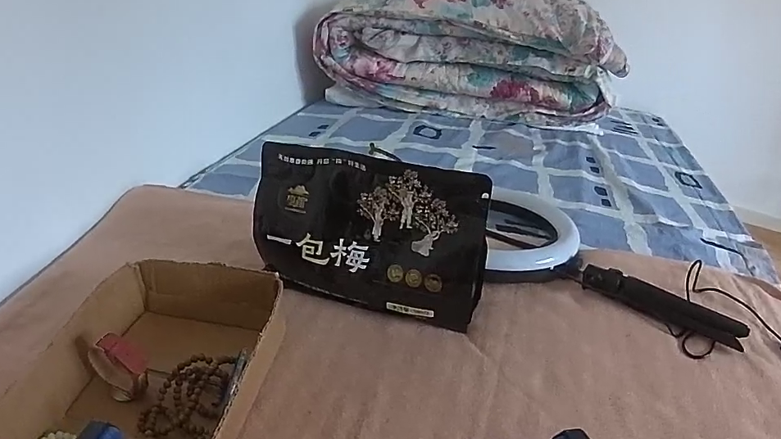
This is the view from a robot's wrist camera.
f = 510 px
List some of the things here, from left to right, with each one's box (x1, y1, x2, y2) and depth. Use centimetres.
1. black snack bag: [253, 143, 492, 331], 47.8 cm
2. white ring light: [486, 188, 580, 275], 52.7 cm
3. black tripod handle: [581, 265, 750, 351], 47.7 cm

